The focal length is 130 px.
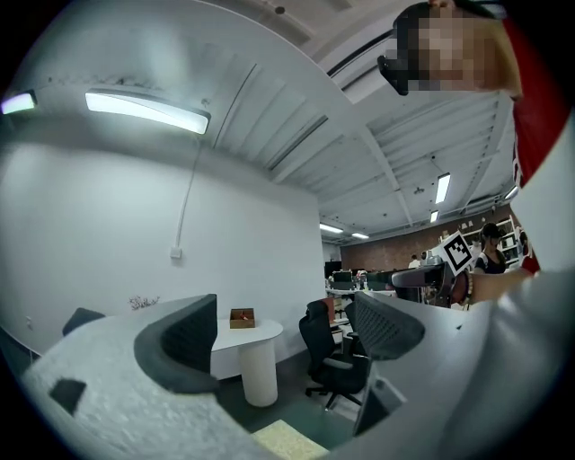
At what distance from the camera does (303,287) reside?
190.9 centimetres

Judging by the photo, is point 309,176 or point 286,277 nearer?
point 286,277

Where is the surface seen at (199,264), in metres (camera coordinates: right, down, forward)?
(-0.850, 0.336, 1.127)

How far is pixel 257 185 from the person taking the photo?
73.36 inches

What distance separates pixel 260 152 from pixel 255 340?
6.777ft

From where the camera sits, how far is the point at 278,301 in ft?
5.188

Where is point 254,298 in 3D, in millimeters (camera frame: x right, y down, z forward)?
(-389, 778, 1392)

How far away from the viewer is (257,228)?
1680mm

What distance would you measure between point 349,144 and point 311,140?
59.0 cm

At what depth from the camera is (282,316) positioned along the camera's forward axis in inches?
60.79

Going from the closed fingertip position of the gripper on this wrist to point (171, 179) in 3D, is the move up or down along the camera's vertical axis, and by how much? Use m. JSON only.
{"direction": "up", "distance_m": 0.576}

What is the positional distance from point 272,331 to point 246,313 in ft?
1.055

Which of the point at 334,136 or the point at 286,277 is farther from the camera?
the point at 286,277

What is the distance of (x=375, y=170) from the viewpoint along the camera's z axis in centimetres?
210.5

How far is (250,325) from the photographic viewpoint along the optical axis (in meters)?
0.939

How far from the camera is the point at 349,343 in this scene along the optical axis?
137.2 centimetres

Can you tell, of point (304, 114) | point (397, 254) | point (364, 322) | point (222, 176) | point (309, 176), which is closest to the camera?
point (364, 322)

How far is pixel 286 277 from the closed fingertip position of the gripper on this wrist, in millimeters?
1756

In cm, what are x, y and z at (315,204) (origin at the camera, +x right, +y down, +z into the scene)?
(55.3, -52.6, 280.2)

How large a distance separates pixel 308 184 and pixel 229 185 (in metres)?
1.599

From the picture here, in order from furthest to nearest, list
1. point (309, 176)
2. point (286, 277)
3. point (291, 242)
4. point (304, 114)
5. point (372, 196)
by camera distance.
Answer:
1. point (372, 196)
2. point (309, 176)
3. point (291, 242)
4. point (286, 277)
5. point (304, 114)

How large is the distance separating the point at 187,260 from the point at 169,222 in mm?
397

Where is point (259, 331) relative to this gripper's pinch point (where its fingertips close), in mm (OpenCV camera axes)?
(-240, 735, 769)

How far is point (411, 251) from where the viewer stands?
4.796 metres

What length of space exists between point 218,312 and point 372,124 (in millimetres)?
2718

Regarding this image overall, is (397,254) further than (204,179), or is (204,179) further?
(397,254)

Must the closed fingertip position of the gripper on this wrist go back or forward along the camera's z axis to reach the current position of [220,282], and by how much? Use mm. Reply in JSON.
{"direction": "forward", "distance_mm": 1101}
